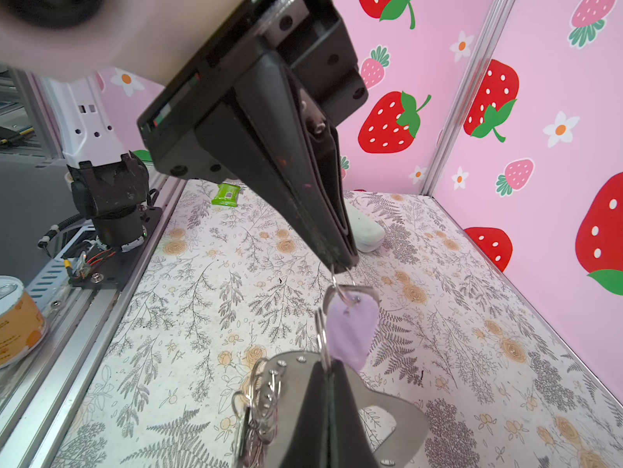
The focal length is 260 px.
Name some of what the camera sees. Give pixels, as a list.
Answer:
- green packet (225, 194)
- lilac-tagged key (350, 328)

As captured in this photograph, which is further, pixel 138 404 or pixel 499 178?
pixel 499 178

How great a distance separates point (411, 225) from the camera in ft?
2.193

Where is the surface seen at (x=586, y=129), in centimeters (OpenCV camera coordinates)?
(50.3, -17.8, 43.8)

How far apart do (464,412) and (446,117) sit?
702 mm

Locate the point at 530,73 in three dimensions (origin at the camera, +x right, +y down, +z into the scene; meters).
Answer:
(0.485, -0.330, 0.535)

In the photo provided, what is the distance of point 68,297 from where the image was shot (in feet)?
1.295

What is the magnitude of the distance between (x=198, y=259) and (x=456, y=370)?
0.455m

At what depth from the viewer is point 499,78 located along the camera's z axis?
2.003 ft

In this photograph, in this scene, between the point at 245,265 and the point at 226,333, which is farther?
the point at 245,265

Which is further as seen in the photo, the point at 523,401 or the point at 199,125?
the point at 523,401

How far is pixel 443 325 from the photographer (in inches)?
17.30

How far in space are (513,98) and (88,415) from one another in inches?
35.47

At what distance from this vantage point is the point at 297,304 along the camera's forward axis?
0.435 m

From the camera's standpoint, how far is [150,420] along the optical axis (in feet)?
0.976

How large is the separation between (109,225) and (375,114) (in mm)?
644

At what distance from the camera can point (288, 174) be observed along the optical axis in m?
0.105

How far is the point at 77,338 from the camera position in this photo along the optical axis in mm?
355
